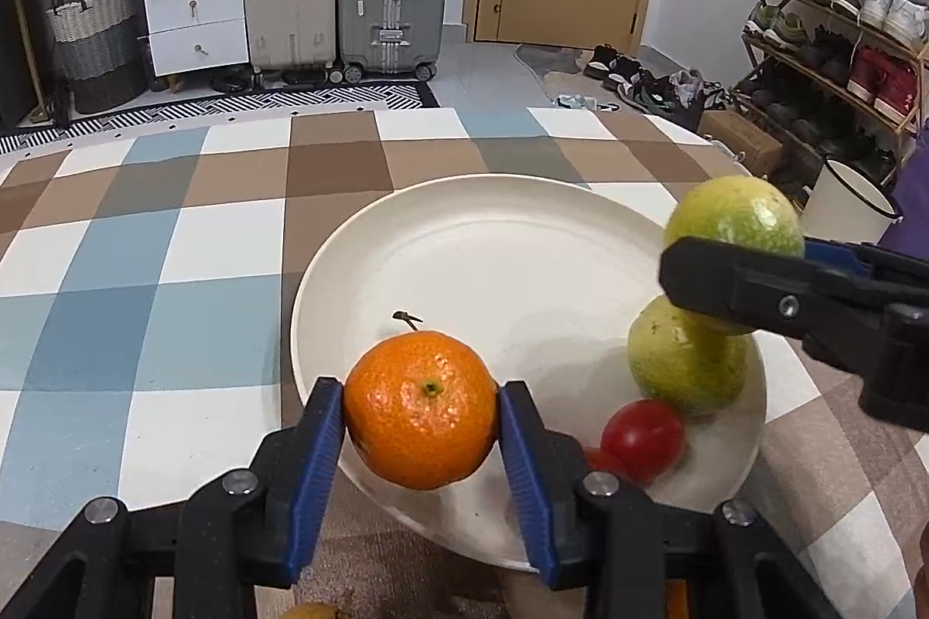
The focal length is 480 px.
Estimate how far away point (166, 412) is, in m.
0.177
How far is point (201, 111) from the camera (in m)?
1.498
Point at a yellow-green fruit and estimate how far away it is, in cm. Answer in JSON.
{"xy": [686, 360], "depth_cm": 16.1}
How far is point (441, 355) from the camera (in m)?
0.117
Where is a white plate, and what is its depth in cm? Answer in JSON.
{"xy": [481, 248], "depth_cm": 25.6}
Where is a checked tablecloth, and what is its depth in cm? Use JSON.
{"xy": [87, 287], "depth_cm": 22.2}
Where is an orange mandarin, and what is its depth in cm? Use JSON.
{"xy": [421, 408], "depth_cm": 10.7}
